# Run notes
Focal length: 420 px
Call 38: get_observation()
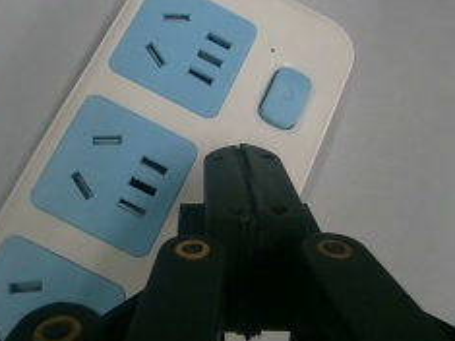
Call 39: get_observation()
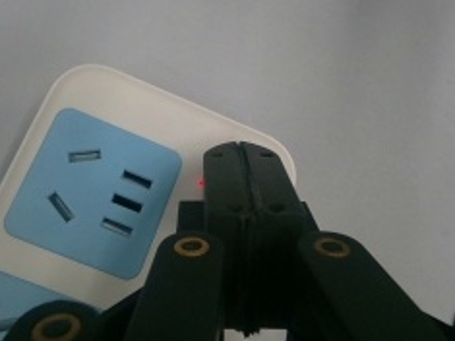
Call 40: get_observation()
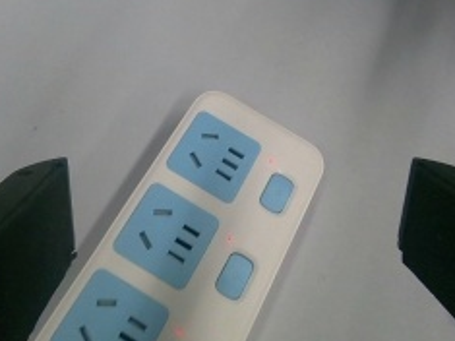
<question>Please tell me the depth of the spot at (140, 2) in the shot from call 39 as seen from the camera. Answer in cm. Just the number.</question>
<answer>14.5</answer>
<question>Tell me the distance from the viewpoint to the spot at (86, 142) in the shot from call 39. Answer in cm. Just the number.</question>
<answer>10.3</answer>
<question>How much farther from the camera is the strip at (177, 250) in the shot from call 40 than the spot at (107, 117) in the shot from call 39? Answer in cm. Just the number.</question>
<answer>6.8</answer>
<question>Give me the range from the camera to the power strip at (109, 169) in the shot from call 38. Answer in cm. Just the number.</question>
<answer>11.1</answer>
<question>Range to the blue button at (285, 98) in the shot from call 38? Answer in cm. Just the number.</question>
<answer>12.4</answer>
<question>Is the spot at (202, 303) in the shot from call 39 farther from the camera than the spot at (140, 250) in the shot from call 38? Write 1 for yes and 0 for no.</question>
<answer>0</answer>
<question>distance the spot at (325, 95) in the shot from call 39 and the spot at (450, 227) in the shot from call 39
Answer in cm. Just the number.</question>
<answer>6.5</answer>
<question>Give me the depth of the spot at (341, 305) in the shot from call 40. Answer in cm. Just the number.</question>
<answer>21.4</answer>
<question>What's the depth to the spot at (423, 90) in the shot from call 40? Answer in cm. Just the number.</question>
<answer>26.8</answer>
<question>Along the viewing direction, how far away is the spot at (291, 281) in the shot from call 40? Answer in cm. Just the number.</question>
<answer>21.2</answer>
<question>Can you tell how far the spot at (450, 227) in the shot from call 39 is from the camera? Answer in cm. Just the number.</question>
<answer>15.8</answer>
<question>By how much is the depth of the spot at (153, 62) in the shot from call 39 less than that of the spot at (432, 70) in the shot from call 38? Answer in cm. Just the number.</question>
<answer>2.9</answer>
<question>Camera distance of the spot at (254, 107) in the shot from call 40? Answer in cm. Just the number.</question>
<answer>23.8</answer>
